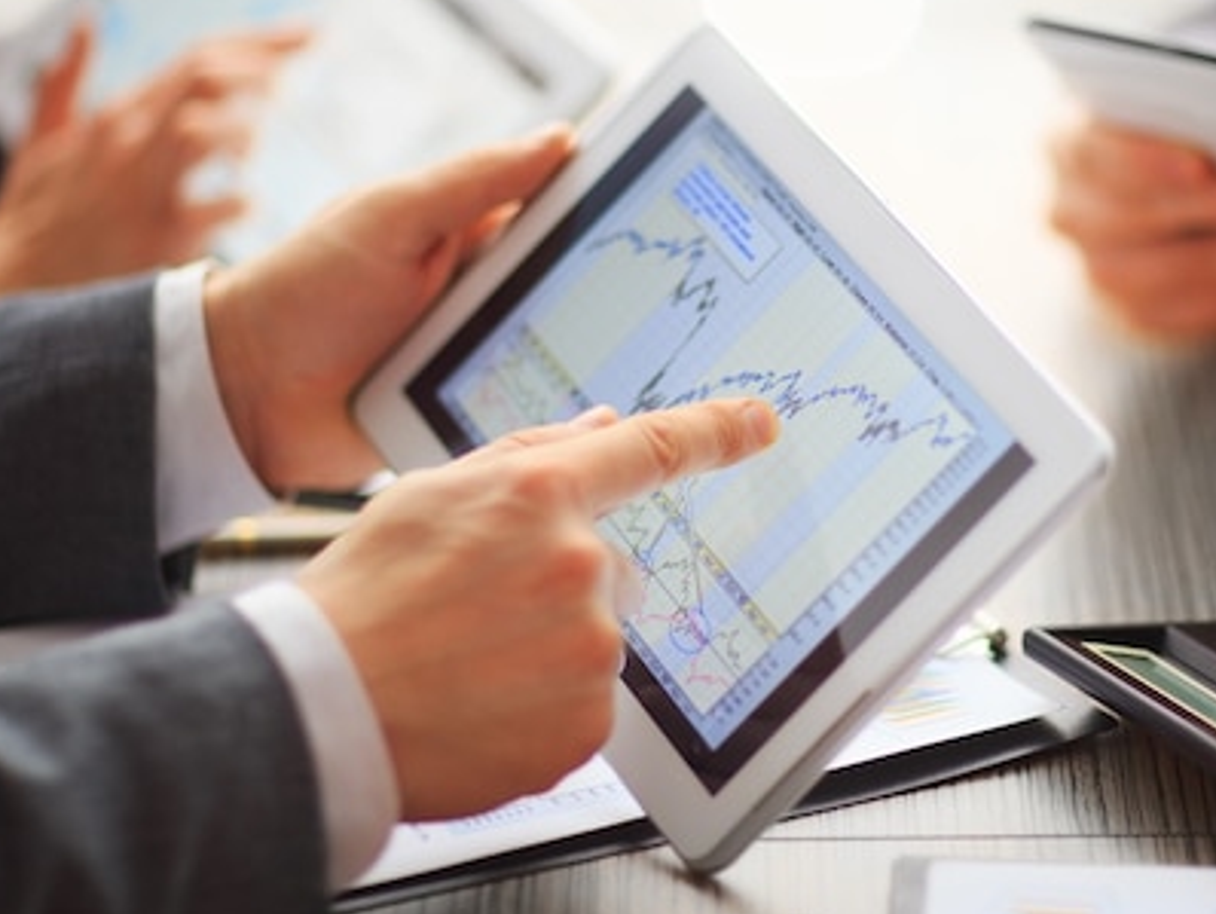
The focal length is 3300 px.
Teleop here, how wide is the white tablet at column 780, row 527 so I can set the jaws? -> 20.2 cm.
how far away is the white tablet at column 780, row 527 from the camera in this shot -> 106.7 cm.
